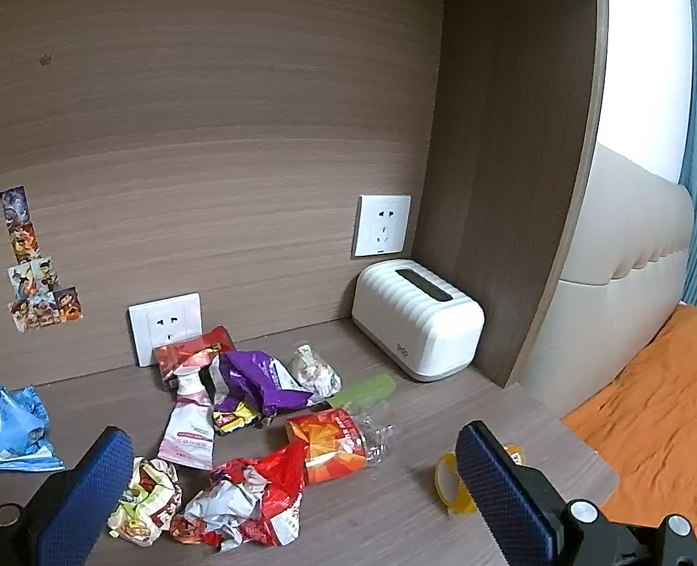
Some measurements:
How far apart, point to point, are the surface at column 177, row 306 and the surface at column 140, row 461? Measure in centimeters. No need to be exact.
21 centimeters
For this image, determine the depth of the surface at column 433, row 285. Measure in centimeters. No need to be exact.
52 centimeters
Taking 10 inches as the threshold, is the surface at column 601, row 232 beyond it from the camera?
yes
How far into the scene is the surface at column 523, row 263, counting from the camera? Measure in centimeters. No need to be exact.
45 centimeters
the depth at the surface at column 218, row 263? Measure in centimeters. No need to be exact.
45 centimeters
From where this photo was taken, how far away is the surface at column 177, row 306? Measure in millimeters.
434 millimeters
